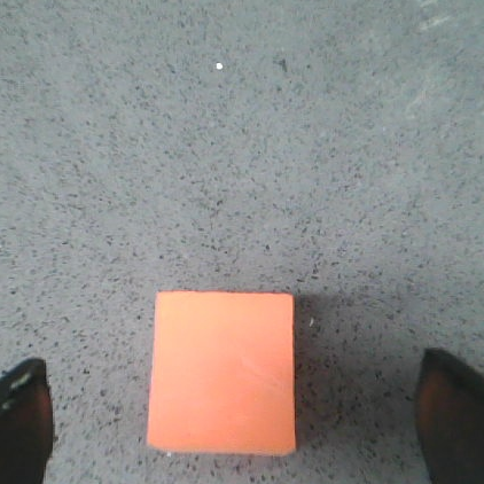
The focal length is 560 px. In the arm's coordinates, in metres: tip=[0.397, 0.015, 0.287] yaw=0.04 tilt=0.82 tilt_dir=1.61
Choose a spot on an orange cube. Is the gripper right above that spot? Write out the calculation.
Orange cube: pixel (223, 371)
Going straight down, the gripper lands at: (246, 456)
Error right in the picture ~ -0.010 m
Error up in the picture ~ 0.032 m
Picture right, in the arm's axes = (cos(yaw), sin(yaw)) = (cos(0.04), sin(0.04)) = (0.999, 0.040)
Picture up, in the arm's axes = (-sin(yaw), cos(yaw)) = (-0.040, 0.999)
Move = error right * picture right + error up * picture up = -0.010 * (0.999, 0.040) + 0.032 * (-0.040, 0.999) = (-0.011, 0.032) m
New position = tip + move = (0.397, 0.015) + (-0.011, 0.032) = (0.386, 0.047) m
Length of the move = sqrt((-0.011)**2 + 0.032**2) = 0.034 m
Lined up (within 0.02 m)? 0.034 >= 0.02, so no
